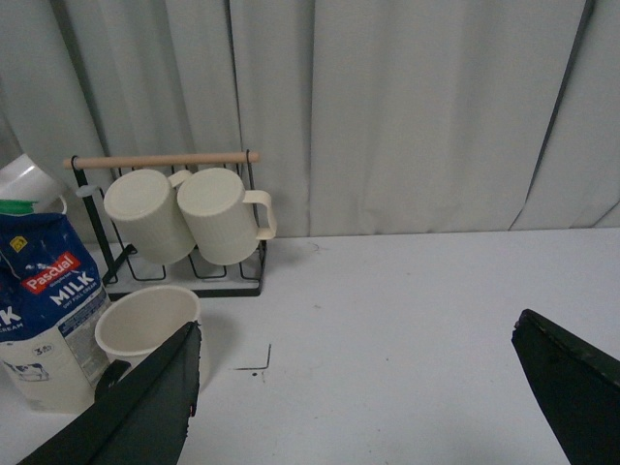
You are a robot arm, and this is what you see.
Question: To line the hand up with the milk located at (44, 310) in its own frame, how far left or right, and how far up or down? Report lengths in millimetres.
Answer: 226 millimetres to the left, 139 millimetres down.

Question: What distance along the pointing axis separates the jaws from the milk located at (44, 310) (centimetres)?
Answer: 16.4 centimetres.

